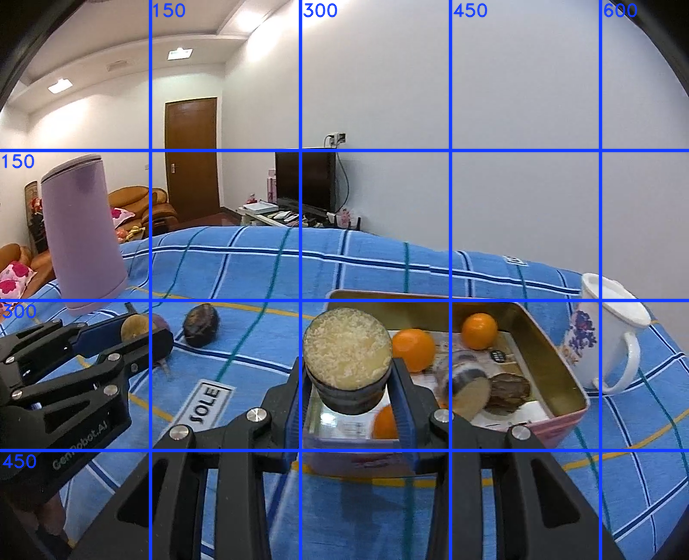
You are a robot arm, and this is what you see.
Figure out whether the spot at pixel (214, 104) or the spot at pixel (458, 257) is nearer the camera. spot at pixel (458, 257)
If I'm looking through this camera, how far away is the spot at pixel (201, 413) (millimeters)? 165
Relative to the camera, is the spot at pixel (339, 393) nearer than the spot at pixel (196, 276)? Yes.
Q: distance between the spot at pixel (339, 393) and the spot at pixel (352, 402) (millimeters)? 10
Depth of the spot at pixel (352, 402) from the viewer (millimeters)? 102
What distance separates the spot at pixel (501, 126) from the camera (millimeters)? 845
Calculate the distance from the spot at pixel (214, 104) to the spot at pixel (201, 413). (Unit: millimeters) 4821
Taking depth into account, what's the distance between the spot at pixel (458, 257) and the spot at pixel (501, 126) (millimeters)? 1048
